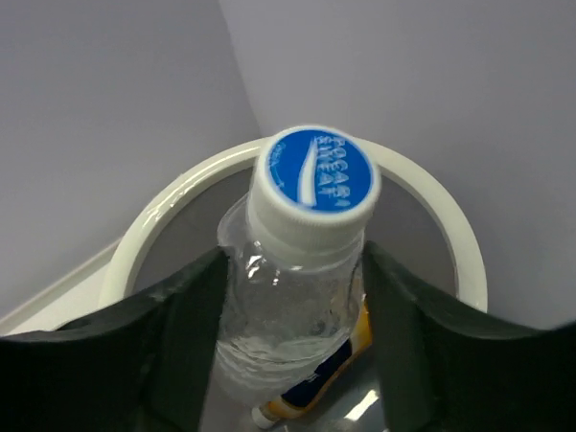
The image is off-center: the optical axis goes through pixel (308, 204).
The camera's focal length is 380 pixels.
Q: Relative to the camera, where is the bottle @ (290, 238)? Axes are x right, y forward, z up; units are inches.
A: (-0.2, 4.1, -0.4)
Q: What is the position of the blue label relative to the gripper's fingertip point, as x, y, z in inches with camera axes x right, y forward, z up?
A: (0.3, -1.8, 1.1)
